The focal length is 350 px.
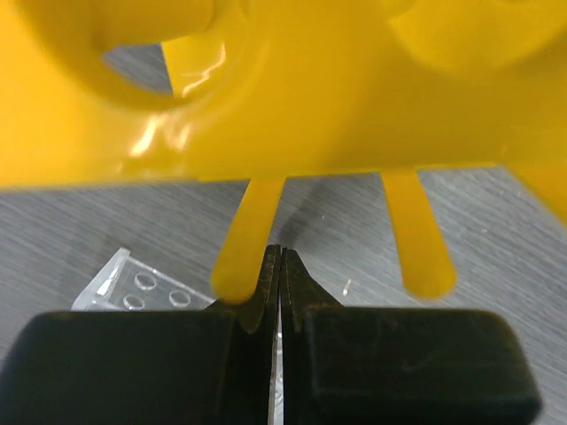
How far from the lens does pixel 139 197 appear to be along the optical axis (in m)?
0.153

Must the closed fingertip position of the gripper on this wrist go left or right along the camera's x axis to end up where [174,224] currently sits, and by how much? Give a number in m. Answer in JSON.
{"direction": "left", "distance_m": 0.047}

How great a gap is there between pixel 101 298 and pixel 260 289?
133 mm

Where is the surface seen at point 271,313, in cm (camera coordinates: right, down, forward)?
(-0.3, 2.5, 8.6)

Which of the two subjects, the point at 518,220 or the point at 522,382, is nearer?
the point at 522,382

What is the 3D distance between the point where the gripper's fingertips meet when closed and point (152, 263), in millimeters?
68

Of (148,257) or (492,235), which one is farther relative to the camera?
(148,257)

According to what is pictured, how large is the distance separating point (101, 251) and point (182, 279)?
42 millimetres

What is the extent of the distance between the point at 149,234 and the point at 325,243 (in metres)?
0.082

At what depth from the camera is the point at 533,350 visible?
17.1 cm

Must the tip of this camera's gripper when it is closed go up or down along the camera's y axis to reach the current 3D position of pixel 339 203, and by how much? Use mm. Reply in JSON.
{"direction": "up", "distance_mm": 21}

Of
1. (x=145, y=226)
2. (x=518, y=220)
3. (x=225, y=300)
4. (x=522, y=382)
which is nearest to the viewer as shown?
(x=522, y=382)

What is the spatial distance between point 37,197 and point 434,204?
0.176m

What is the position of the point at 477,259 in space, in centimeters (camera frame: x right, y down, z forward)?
(8.2, 1.9, 14.7)

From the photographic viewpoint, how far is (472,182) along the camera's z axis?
5.10 inches

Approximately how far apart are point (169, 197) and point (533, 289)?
6.49 inches

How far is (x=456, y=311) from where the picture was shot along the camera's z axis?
0.117ft

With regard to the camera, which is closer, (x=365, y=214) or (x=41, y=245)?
(x=365, y=214)

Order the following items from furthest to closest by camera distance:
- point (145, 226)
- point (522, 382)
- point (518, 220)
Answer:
point (145, 226) > point (518, 220) > point (522, 382)

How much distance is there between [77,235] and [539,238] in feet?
0.680

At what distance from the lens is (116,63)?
12.3cm

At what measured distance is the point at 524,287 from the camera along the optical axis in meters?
0.152

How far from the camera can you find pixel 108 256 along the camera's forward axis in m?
0.175

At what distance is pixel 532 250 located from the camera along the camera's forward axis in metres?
0.141

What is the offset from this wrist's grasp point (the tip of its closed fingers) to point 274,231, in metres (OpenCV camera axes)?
(-0.002, -0.009, 0.004)

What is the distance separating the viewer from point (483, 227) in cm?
13.9

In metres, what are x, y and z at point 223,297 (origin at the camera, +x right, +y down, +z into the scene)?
(-0.015, 0.021, 0.087)
